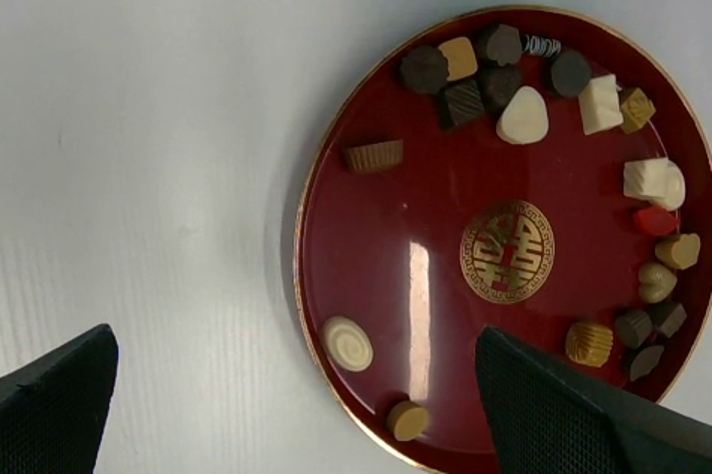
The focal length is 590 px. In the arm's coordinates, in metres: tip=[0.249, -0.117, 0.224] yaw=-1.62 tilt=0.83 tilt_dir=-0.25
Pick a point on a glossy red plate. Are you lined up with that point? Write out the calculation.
Glossy red plate: pixel (396, 230)
Where the gripper would land, going straight down: (222, 277)
Error right in the image ~ 0.109 m
Error up in the image ~ 0.029 m
Image right, in the arm's axes = (cos(yaw), sin(yaw)) = (cos(-1.62), sin(-1.62)) = (-0.049, -0.999)
Image up, in the arm's axes = (-sin(yaw), cos(yaw)) = (0.999, -0.049)
Move = error right * image right + error up * image up = 0.109 * (-0.049, -0.999) + 0.029 * (0.999, -0.049) = (0.024, -0.110) m
Target = tip + move = (0.249, -0.117) + (0.024, -0.110) = (0.273, -0.227) m
Length of the move = sqrt(0.024**2 + (-0.110)**2) = 0.113 m
Lined up (within 0.02 m)? 0.113 >= 0.02, so no
